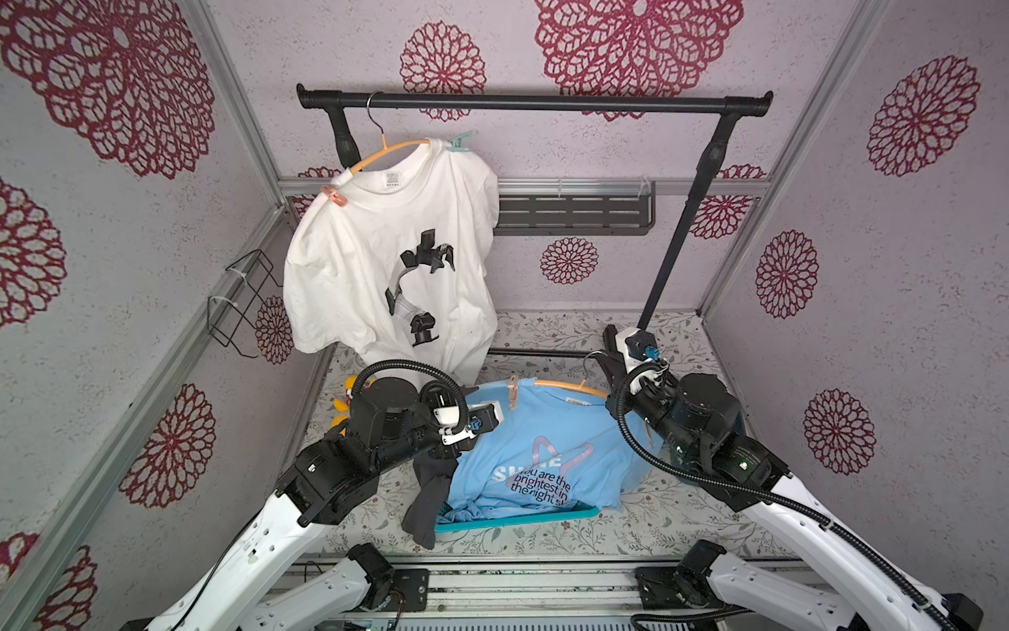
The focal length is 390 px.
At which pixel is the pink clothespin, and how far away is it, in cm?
(339, 199), 58.1 cm
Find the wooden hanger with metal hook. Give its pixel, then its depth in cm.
(386, 149), 61.2 cm
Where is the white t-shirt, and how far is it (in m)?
(341, 263), 0.656 m
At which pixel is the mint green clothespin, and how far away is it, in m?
(456, 146), 0.684 m
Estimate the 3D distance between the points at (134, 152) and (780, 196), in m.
1.280
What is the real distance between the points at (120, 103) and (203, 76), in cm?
22.3
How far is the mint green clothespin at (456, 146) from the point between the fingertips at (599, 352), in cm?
43.5
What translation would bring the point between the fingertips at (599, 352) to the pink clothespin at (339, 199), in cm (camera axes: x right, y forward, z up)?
-40.3, -7.0, 22.9
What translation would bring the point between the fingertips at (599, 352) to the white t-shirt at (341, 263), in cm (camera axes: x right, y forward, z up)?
-43.1, 0.5, 15.0
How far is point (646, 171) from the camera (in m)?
0.940
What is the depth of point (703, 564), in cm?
65.4
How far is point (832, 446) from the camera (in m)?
0.808
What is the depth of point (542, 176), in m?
0.944
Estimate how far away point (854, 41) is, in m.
0.725
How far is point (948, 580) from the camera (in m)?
0.598
